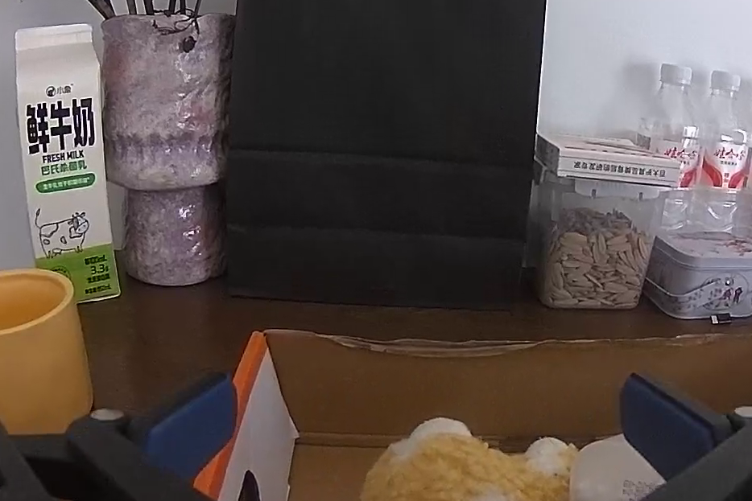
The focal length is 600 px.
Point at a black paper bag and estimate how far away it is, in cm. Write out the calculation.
Location: (386, 112)
Opposite edges: (234, 52), (539, 74)
Span in pixels = √((539 − 234)² + (74 − 52)²) = 306 px
Physical span ≈ 24.9 cm
Distance = focal length × physical span ÷ span in pixels = 600 × 24.9 ÷ 306 = 48.8 cm
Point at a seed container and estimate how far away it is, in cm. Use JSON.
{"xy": [595, 248], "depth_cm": 51.1}
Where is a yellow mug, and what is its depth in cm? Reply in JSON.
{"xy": [11, 345], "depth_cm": 25.6}
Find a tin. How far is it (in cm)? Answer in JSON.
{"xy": [708, 273], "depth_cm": 50.6}
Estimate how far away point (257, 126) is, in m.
0.477
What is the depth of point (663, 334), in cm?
48.6
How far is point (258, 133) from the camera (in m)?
0.478
